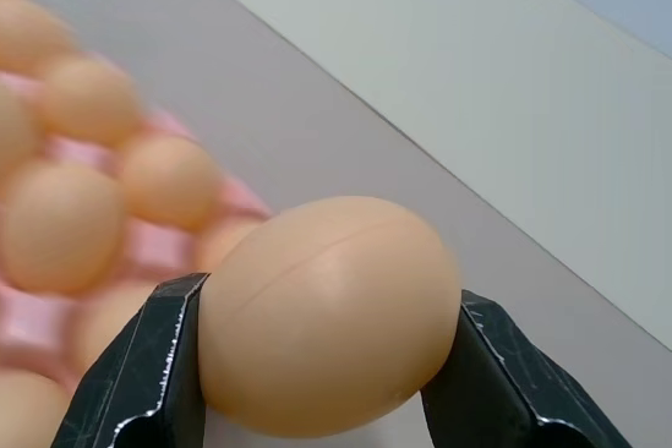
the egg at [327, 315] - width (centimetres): 4.1
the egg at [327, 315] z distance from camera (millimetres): 69
